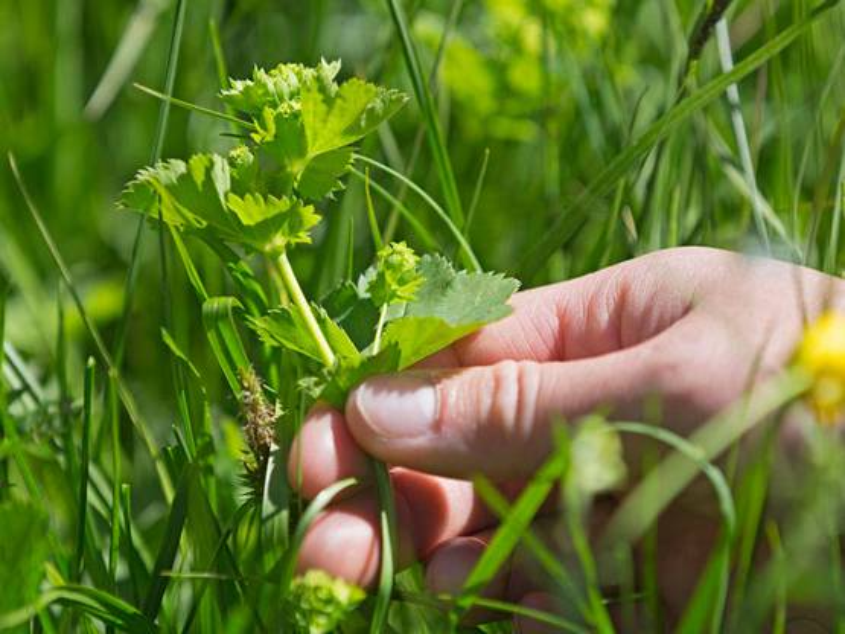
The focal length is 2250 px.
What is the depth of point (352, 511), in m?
0.478
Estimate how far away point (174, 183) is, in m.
0.466
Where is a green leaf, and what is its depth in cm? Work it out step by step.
Location: (220, 204)
Edges: (133, 180), (312, 227)
Size in pixels = sqrt((312 - 133)^2 + (227 - 180)^2) = 185 px
Real size ≈ 3.9 cm
Distance = focal length * real size / size in pixels = 2250 * 3.9 / 185 = 47.4 cm
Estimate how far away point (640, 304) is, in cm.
51.4
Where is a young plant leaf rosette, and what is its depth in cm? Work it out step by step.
Location: (285, 221)
Edges: (230, 84), (385, 614)
Size in pixels = sqrt((385 - 230)^2 + (614 - 84)^2) = 552 px
Real size ≈ 11.6 cm
Distance = focal length * real size / size in pixels = 2250 * 11.6 / 552 = 47.3 cm
